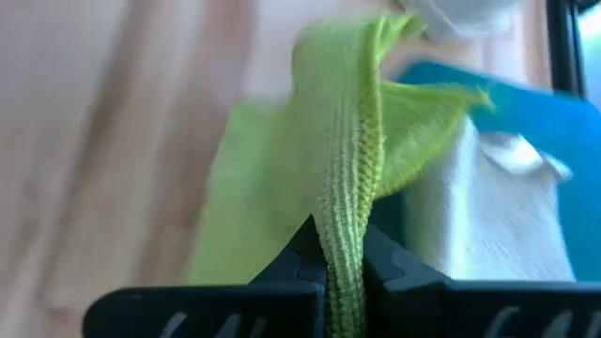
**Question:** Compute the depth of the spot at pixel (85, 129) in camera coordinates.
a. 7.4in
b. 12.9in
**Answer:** a

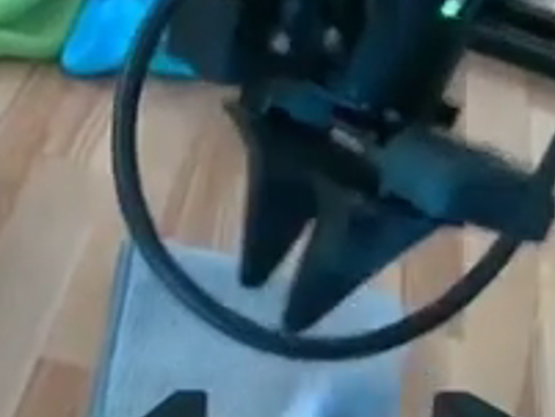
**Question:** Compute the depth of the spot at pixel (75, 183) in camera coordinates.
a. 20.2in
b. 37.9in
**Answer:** a

